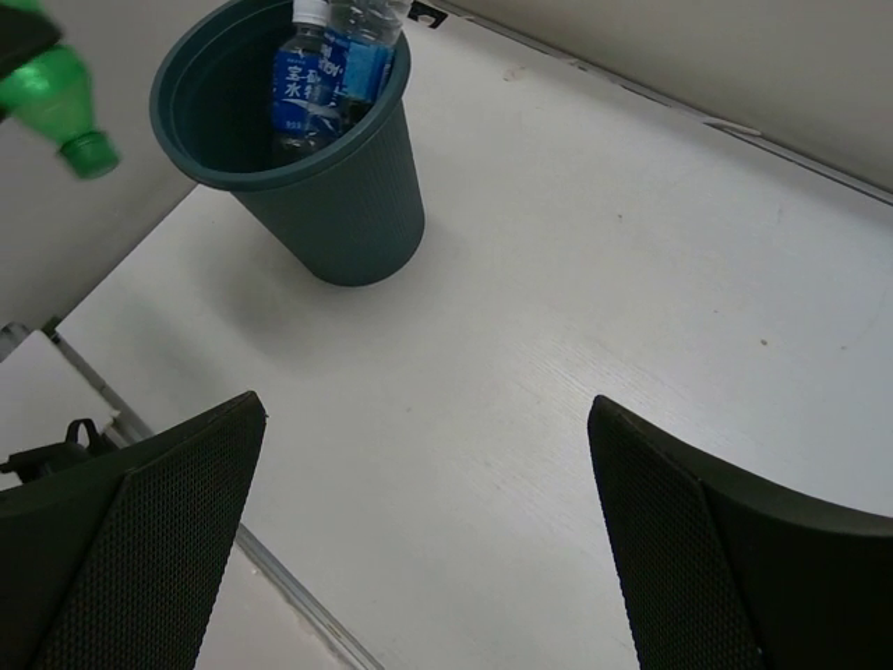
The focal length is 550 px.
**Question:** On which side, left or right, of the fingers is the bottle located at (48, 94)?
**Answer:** Left, that's it.

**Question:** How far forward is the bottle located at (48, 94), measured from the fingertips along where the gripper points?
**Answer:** 23.2 cm.

